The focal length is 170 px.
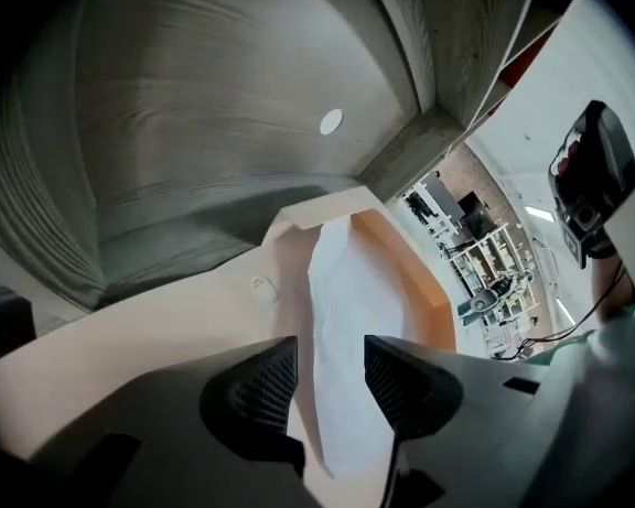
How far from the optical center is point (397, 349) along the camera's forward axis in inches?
2.55

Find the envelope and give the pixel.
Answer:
(164, 324)

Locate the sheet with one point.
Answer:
(345, 296)

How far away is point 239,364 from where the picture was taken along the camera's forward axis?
0.057 meters

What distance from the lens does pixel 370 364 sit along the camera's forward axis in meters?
0.084

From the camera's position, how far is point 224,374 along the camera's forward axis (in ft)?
0.164

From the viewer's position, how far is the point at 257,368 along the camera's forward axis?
2.23 inches

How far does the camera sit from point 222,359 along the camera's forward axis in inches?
2.29
